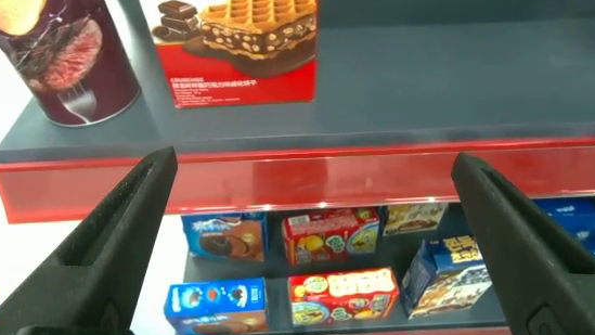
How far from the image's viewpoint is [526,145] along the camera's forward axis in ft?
0.687

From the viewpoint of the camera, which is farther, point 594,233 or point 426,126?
point 594,233

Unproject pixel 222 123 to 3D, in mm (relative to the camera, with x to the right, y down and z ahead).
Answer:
(-44, -26, 211)

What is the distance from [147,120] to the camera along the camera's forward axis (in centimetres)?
21.3

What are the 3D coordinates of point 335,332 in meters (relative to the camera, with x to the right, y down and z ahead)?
(0.052, 0.225, 0.477)

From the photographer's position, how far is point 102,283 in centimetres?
7.5

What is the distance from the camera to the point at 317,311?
0.455 meters

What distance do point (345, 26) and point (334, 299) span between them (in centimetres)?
31.7

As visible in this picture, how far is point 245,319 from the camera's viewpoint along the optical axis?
0.431m

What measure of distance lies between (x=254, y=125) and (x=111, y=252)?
0.139 meters

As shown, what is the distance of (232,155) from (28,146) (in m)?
0.118

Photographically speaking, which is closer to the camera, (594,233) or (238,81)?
(238,81)

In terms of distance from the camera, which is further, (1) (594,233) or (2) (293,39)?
(1) (594,233)

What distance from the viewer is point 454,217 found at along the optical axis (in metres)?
0.586

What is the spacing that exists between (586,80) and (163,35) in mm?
274

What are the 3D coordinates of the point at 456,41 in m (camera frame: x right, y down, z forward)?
(0.124, -0.098, 0.283)

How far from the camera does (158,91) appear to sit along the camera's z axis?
0.763 feet

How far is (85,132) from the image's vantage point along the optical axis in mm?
206

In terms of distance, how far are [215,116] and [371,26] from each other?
0.161 meters

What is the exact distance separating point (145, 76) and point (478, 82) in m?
0.226

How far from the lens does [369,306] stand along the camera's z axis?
0.459 m
